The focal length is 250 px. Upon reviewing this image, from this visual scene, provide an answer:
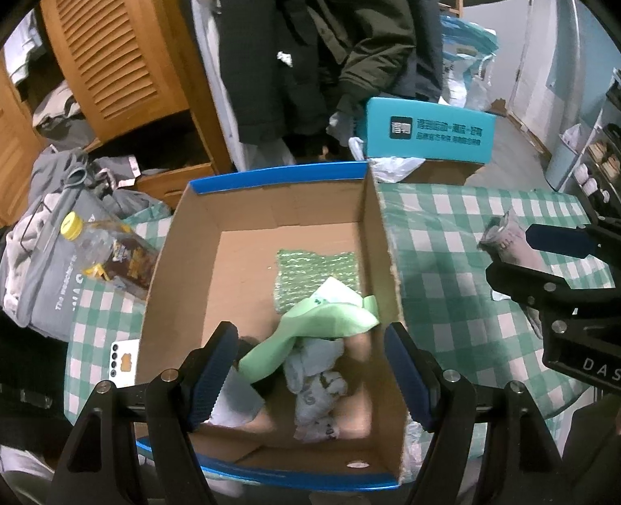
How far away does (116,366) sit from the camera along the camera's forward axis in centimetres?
26.5

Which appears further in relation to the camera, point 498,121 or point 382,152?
point 498,121

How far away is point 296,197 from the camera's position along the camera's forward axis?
306 millimetres

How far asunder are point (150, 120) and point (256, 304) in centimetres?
64.0

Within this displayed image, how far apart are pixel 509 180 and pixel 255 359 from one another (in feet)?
4.305

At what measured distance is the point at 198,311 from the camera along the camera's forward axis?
291 mm

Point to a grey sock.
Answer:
(315,388)

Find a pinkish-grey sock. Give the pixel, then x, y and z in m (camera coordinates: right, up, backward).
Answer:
(510,249), at (0.283, 0.006, -0.268)

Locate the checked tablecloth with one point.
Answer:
(445, 278)

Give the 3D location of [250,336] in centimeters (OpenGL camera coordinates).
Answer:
(-7.3, -10.2, -28.6)

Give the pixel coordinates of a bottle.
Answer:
(108,253)

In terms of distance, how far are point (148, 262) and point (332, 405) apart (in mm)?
287

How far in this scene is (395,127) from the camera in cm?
45.6

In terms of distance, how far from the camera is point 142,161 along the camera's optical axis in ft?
2.505

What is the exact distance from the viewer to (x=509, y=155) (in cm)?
99.8

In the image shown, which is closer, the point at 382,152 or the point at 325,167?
the point at 325,167

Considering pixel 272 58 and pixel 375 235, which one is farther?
pixel 272 58

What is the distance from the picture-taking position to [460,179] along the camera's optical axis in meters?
0.583

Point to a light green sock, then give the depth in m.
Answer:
[311, 331], 0.229 m

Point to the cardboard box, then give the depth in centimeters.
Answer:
[189, 245], 28.3 centimeters

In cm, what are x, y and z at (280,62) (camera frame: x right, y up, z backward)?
(-6.4, 40.7, -41.8)

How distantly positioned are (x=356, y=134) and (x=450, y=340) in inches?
19.45

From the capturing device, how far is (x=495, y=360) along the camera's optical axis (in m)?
0.235
